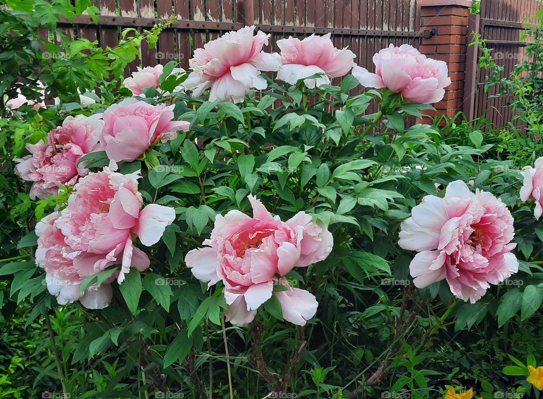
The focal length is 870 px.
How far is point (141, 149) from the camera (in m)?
1.131
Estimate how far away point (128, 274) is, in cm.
106.3
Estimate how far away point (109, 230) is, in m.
1.049
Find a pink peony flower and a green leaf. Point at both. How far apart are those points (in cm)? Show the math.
Pink peony flower: at (261, 261), depth ~ 100.8 cm
Green leaf: at (132, 289), depth ~ 104.6 cm
Difference across the image ~ 16.0 cm
Depth difference = 104.6 - 100.8 = 3.8 cm
Distance = sqrt(difference across the image**2 + depth difference**2) = sqrt(16.0**2 + 3.8**2) = 16.4 cm
